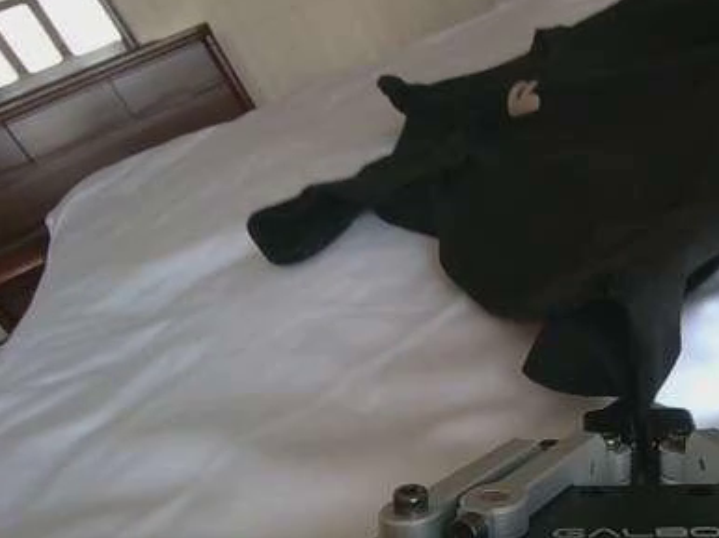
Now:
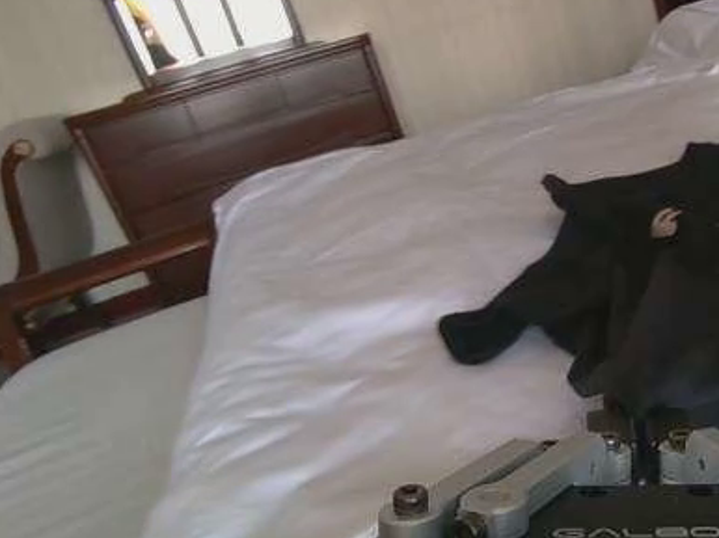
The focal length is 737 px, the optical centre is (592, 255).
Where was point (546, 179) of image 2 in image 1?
[383, 80]
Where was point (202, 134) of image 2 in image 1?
[38, 158]
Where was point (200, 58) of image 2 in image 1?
[23, 77]
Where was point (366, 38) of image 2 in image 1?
[204, 28]
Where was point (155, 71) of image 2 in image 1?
out of view
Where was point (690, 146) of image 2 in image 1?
[538, 32]
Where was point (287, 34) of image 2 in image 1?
[117, 38]
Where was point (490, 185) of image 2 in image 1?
[336, 121]
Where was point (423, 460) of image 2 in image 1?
[234, 369]
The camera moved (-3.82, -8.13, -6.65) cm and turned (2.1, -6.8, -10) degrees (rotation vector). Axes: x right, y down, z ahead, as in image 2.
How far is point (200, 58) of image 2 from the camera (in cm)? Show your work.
Same point in image 1: (23, 77)
Lens distortion: too large to triangulate
Depth by eye ≈ 319.7 cm
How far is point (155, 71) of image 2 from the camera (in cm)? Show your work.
Same point in image 1: out of view, so can't triangulate
Depth by eye ≈ 313.6 cm
